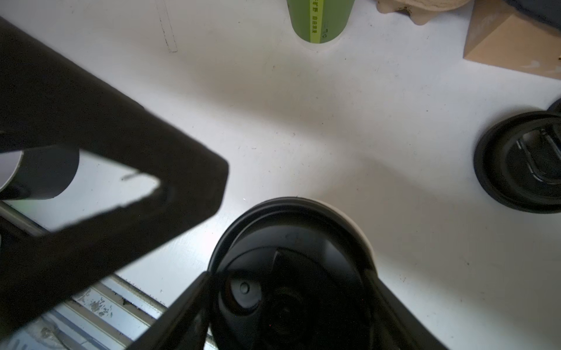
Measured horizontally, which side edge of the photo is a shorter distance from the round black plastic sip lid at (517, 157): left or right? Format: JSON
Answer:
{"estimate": "right"}
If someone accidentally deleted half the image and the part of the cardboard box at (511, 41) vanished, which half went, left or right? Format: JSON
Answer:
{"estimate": "right"}
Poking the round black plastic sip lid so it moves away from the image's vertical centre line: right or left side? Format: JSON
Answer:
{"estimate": "left"}
